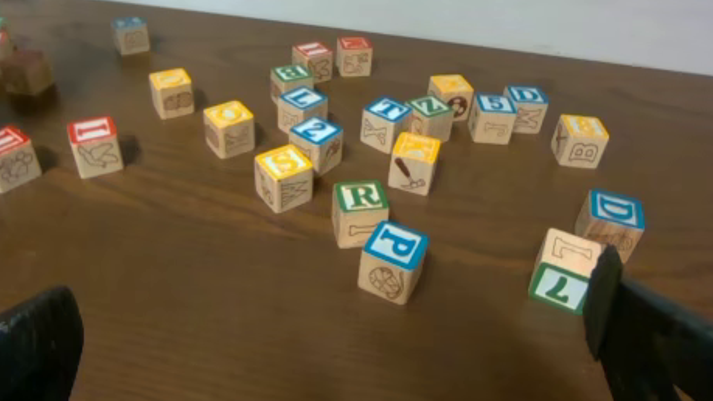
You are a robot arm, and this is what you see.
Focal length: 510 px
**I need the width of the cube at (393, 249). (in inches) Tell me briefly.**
Around 1.3 in, I'd say.

